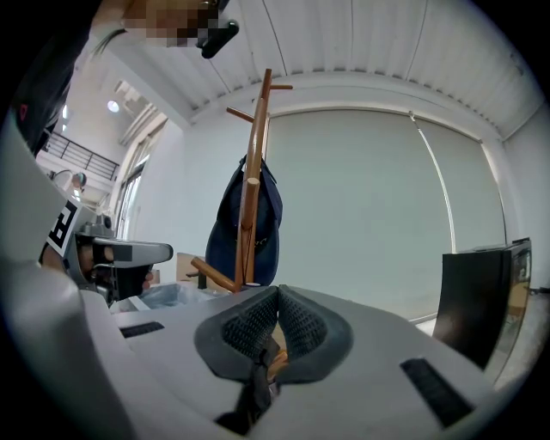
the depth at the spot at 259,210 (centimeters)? It's 27.7cm away.
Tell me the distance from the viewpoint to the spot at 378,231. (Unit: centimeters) Approximately 84.8cm.
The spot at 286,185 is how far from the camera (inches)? 44.0in, roughly.
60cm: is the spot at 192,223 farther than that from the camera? yes
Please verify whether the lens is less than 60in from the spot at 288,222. yes
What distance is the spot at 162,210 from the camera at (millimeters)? Approximately 1255mm.
